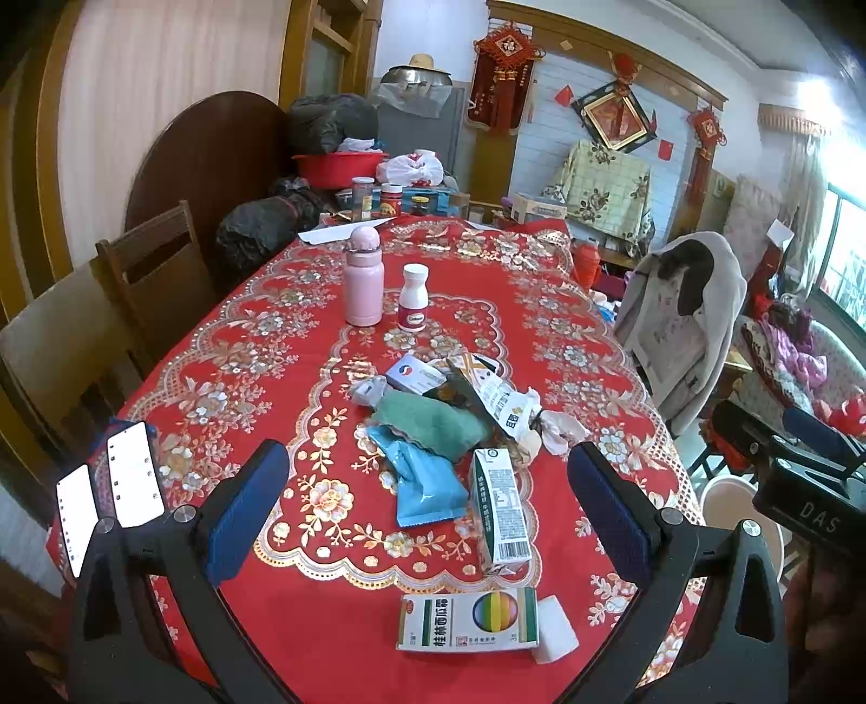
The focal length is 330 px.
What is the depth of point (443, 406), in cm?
35.2
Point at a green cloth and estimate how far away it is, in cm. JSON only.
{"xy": [427, 419], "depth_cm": 34.5}
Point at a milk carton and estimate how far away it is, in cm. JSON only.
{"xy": [499, 512], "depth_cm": 26.3}
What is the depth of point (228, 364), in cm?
45.3
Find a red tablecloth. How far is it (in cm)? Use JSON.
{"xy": [259, 380], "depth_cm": 43.3}
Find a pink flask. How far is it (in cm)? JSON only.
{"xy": [363, 283], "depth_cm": 51.9}
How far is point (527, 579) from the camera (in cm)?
25.4
